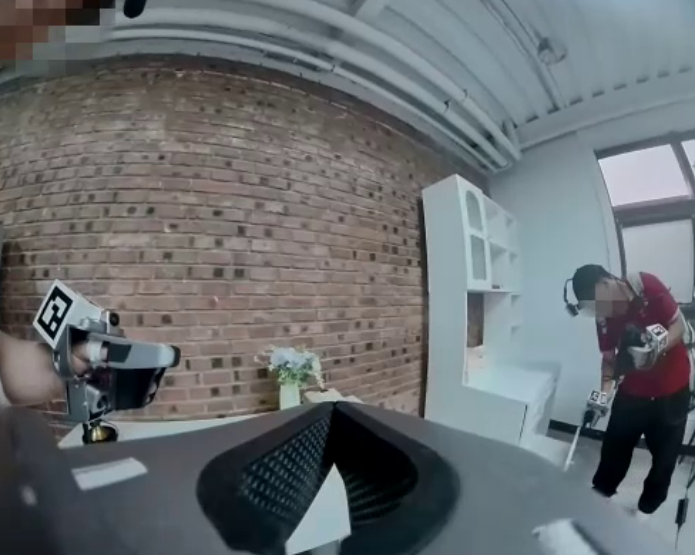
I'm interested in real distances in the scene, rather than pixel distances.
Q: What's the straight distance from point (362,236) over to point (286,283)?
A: 18.6 in.
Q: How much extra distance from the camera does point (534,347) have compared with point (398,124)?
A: 8.7 in.
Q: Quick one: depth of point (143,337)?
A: 23.1 in.
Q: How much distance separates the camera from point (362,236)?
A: 44.5 in.
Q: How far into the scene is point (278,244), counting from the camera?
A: 35.4 in.
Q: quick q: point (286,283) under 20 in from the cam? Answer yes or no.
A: No.
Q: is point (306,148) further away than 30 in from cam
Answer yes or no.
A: Yes.
